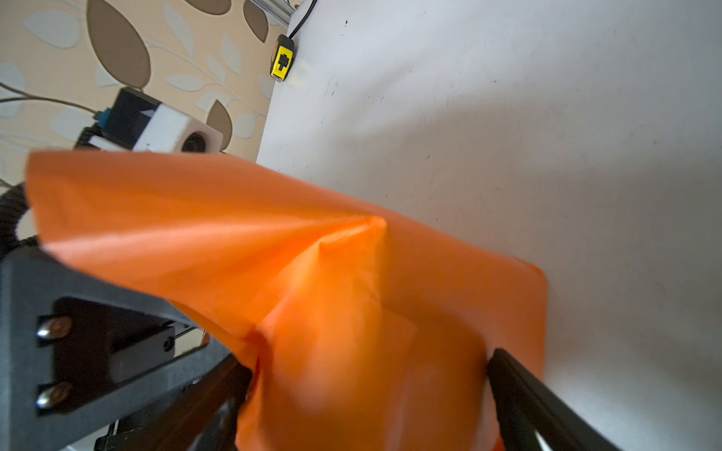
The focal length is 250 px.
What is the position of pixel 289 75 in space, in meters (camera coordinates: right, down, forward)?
(-0.168, -0.294, 0.548)

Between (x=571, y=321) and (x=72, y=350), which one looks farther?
(x=571, y=321)

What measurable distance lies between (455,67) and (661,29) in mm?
118

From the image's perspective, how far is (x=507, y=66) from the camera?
180 mm

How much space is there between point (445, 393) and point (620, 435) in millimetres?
95

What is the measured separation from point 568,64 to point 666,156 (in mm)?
72

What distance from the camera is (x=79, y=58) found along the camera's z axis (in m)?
0.48

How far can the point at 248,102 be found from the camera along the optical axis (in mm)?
670

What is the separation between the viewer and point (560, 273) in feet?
0.45

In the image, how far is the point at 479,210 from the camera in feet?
0.57

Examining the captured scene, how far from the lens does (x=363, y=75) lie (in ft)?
1.04

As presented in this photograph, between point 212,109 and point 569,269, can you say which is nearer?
point 569,269

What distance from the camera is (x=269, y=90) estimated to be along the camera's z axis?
2.294ft

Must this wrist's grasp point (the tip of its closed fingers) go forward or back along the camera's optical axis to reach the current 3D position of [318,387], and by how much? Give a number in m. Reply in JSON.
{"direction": "back", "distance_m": 0.018}

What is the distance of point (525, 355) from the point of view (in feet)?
0.40

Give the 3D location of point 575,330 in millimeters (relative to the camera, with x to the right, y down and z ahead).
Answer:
(106, 52, 129)

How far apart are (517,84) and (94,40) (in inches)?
29.15

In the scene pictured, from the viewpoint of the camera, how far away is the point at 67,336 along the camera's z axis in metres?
0.11

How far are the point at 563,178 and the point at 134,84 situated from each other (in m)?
0.75

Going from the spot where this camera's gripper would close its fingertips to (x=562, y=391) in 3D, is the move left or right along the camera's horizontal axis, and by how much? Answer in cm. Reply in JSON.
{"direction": "right", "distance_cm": 9.9}

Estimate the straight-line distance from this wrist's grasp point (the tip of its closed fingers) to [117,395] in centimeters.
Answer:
10.7

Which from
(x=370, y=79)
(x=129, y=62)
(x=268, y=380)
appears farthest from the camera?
(x=129, y=62)

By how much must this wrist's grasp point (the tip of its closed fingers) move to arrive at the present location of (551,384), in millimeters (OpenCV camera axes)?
(96, 29, 37)

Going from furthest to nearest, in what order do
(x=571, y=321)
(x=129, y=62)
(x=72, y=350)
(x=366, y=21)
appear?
(x=129, y=62), (x=366, y=21), (x=571, y=321), (x=72, y=350)

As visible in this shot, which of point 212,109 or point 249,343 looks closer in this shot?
point 249,343

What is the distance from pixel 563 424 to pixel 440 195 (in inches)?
6.03

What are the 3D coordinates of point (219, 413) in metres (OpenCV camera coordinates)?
(-0.047, 0.057, 0.080)
